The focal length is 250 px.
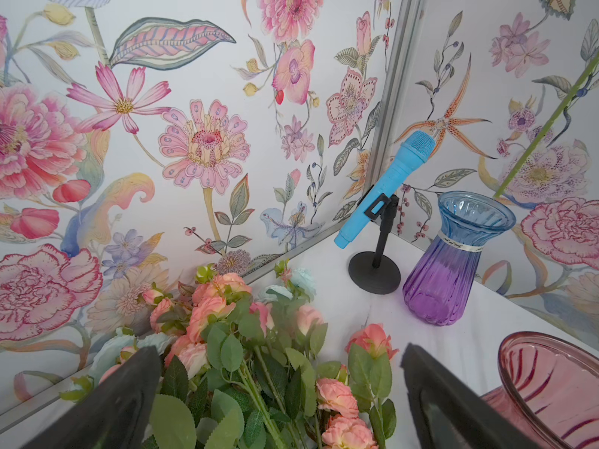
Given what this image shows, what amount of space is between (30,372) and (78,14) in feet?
1.516

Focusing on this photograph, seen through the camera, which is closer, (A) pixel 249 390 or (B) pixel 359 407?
(A) pixel 249 390

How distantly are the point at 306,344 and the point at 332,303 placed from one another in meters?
0.132

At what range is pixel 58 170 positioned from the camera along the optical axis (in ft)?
0.902

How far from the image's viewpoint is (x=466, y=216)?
436mm

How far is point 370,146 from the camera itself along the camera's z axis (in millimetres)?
710

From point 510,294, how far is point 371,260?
32.9 centimetres

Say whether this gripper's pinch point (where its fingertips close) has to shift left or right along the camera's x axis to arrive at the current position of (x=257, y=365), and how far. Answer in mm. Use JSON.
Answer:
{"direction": "left", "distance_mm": 54}

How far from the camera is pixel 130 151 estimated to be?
316 mm

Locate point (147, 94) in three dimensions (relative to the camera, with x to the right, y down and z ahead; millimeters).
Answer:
(-193, -155, 303)

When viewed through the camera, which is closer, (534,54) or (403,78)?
(534,54)

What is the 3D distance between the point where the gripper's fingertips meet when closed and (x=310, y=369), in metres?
0.282

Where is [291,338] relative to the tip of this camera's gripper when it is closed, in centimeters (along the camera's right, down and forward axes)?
(-0.9, 12.6, 32.1)

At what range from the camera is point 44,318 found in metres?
0.334

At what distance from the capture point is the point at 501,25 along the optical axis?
1.548 feet

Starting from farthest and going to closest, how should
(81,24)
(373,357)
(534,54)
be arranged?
(534,54)
(373,357)
(81,24)

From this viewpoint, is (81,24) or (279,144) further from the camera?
(279,144)

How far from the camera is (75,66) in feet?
0.817

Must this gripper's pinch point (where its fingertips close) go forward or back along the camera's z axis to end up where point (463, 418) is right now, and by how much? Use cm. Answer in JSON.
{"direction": "back", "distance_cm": 2.6}

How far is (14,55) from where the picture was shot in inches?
8.57

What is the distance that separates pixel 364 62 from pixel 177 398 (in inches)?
25.38

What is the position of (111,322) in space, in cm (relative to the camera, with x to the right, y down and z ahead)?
(-31.8, 15.5, 40.6)

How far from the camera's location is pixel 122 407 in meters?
0.073

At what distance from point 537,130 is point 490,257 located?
271mm

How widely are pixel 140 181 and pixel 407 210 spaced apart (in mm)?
659

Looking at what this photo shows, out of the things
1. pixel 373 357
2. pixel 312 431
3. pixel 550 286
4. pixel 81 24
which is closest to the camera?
pixel 81 24

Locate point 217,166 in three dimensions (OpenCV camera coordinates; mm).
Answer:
(-139, -93, 414)
